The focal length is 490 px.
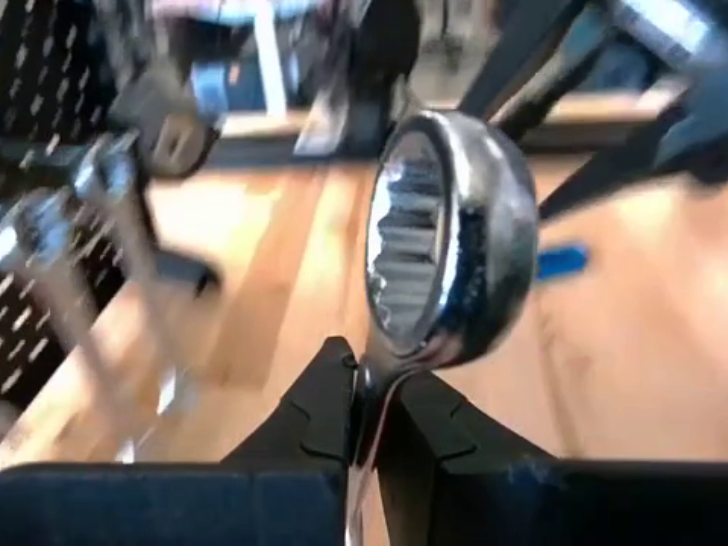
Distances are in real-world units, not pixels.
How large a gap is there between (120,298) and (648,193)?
0.482m

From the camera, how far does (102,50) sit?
0.313 metres

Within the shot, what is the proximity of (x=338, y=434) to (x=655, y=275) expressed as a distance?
1.254 feet

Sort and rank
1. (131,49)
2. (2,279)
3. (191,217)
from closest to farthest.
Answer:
(2,279) < (131,49) < (191,217)

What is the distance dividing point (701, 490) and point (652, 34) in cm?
17.0

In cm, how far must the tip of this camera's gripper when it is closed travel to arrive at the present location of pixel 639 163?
9.9

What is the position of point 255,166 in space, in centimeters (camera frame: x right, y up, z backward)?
(-13.1, 12.8, -58.1)

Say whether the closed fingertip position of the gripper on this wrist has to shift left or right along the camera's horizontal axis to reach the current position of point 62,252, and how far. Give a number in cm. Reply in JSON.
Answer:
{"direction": "left", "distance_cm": 9.4}

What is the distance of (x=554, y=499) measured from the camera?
0.037m

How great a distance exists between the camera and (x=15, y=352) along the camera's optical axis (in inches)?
10.70

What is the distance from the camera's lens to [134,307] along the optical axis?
1.249 ft

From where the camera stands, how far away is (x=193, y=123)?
11.99 inches

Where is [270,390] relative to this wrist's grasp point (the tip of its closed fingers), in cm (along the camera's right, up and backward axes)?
(-5.9, -5.4, -19.6)

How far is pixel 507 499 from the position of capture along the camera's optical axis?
0.144ft

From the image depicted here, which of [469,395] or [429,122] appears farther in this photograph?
[469,395]

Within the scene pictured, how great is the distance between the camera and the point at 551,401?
0.952 ft

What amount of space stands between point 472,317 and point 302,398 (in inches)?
1.20

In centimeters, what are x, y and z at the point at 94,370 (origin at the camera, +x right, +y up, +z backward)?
(-10.3, -3.8, -17.9)

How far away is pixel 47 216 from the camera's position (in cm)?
13.9

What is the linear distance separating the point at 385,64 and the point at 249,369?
330 mm

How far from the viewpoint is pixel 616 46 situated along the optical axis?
0.178 m

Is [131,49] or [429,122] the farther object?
[131,49]

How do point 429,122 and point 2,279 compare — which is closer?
point 429,122

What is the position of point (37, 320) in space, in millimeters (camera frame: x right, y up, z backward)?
(-204, -30, -288)

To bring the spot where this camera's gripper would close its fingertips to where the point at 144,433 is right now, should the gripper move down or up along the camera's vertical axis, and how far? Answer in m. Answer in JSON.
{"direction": "down", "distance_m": 0.076}

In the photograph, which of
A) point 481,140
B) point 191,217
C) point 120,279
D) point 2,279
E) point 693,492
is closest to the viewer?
point 693,492

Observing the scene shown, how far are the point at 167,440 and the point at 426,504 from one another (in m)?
0.256
